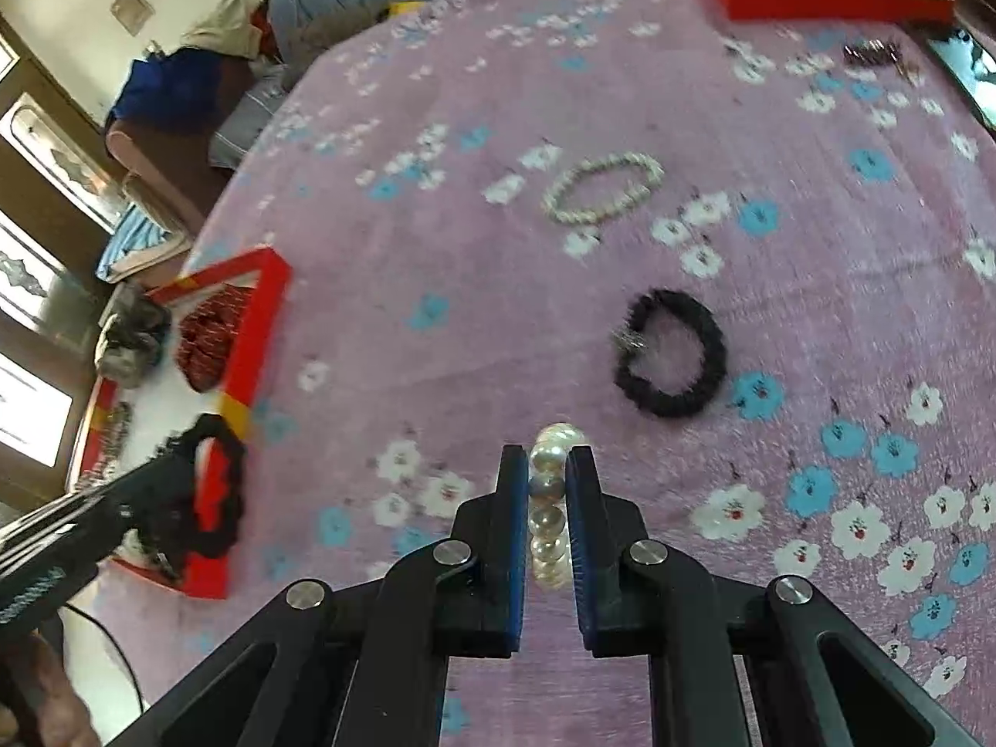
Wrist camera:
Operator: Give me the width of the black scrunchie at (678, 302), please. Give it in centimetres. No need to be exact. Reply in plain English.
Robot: Edge to edge, the black scrunchie at (678, 302) spans 5 centimetres.
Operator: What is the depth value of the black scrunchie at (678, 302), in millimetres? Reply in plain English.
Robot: The black scrunchie at (678, 302) sits 212 millimetres from the camera.
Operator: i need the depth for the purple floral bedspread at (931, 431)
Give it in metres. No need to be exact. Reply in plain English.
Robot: Along the camera's viewing axis, the purple floral bedspread at (931, 431) is 0.15 metres out.
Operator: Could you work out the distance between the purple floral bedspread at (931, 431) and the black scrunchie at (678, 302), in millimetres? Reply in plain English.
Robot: The purple floral bedspread at (931, 431) and the black scrunchie at (678, 302) sit about 133 millimetres from each other.
